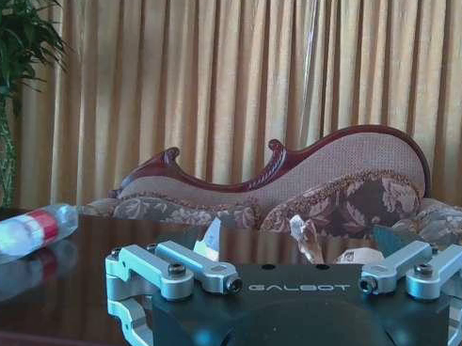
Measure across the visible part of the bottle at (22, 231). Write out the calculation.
Actual span ≈ 5.8 cm
Endpoints: (17, 216), (29, 252)
Span in pixels = √((29 - 17)² + (252 - 216)²) = 38 px
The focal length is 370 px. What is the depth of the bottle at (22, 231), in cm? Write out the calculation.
Distance = focal length × actual span / span in pixels = 370 × 5.8 / 38 = 56.5 cm
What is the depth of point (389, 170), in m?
1.680
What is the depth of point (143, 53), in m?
2.563
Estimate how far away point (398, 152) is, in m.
1.858
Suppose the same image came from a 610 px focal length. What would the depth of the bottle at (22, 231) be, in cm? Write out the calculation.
Distance = focal length × actual span / span in pixels = 610 × 5.8 / 38 = 93.1 cm
